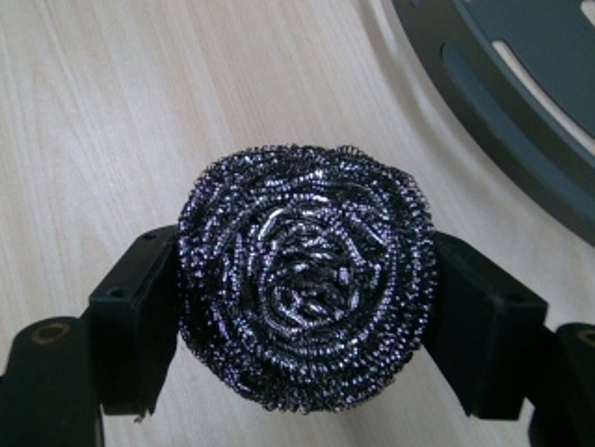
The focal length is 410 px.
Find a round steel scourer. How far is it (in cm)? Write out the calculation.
Position in the image: (309, 265)
Opposite edges: (307, 148), (307, 410)
Span in pixels = 410 - 148 = 262 px
True span: about 4.7 cm
Depth = focal length * true span / span in pixels = 410 * 4.7 / 262 = 7.4 cm
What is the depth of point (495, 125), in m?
0.15
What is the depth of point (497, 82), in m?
0.14
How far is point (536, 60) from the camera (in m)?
0.17
